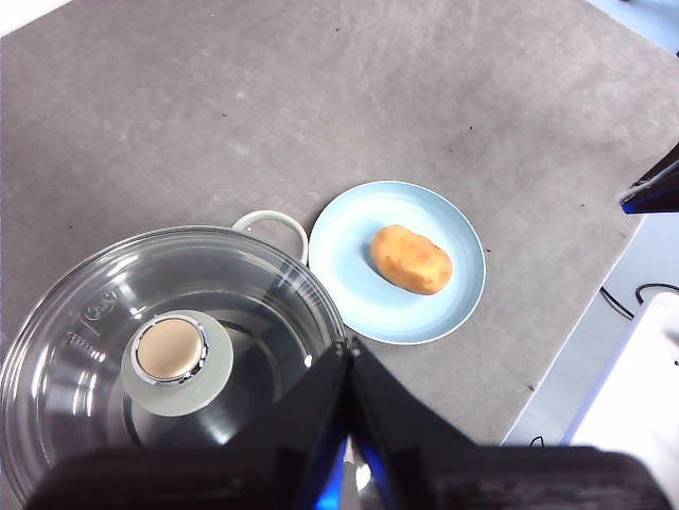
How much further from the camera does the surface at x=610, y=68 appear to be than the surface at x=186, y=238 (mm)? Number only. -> 351
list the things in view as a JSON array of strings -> ["pot with glass lid", "lid knob", "pot side handle", "light blue plate", "yellowish-brown potato-like item", "gray tabletop", "black gripper jaws", "black cable", "white object at right edge", "black and blue object at right edge"]
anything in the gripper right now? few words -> Nothing visibly held
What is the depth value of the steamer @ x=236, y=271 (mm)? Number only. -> 409
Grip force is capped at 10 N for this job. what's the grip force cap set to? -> The grip force cap is 10 N.
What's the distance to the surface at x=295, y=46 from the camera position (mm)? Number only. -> 686
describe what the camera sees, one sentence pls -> A gray tabletop seen from above with a glass-lidded pot on the left, a light blue plate holding a yellowish-brown potato-like item beside it, and dark gripper jaws at the bottom edge.
